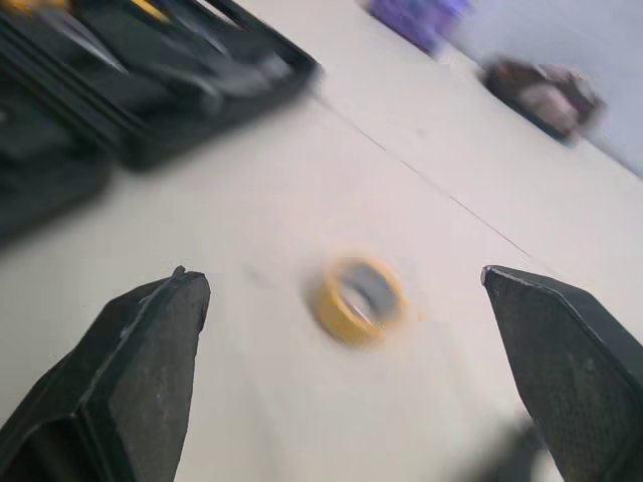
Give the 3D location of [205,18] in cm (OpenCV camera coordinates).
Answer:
(-9.1, -17.5, 30.3)

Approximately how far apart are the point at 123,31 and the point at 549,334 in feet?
0.951

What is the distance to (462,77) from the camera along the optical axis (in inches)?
21.36

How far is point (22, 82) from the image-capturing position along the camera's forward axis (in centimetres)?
19.3

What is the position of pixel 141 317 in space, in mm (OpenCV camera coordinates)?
(-31, 13, 67)

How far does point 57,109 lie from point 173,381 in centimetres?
18.2

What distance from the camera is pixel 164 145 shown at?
0.655 feet

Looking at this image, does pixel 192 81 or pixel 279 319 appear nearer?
pixel 279 319

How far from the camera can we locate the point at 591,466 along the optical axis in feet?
0.206

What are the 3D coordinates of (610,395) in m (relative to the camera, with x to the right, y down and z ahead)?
(0.043, 0.023, 0.058)

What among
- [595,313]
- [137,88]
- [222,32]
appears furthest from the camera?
[222,32]

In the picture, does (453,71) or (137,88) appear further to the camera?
(453,71)

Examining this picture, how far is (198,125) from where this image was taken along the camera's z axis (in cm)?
21.9

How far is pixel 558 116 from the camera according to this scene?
52.8 centimetres

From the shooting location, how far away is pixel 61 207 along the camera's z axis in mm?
160

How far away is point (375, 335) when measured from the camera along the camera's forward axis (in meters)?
0.191

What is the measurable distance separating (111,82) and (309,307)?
0.166 meters

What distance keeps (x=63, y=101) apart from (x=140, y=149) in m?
0.044

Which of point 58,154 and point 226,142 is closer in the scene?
point 58,154

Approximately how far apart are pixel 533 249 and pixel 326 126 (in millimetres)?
201

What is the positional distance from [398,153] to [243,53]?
0.481 feet

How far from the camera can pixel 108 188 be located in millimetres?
195

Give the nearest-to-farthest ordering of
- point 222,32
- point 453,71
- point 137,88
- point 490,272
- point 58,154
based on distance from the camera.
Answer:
point 490,272 < point 58,154 < point 137,88 < point 222,32 < point 453,71
